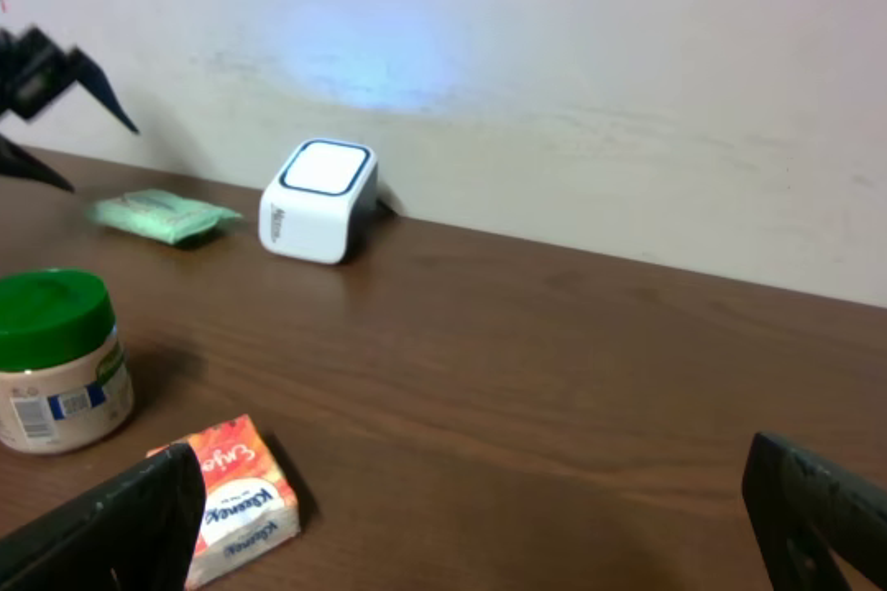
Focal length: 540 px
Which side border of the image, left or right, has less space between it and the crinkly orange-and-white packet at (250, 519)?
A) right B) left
B
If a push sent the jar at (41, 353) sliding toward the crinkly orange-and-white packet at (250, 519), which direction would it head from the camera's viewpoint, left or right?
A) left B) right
B
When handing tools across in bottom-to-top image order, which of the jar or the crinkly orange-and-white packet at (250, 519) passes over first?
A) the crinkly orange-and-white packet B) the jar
A
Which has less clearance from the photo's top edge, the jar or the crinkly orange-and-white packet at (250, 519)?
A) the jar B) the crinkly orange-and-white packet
A
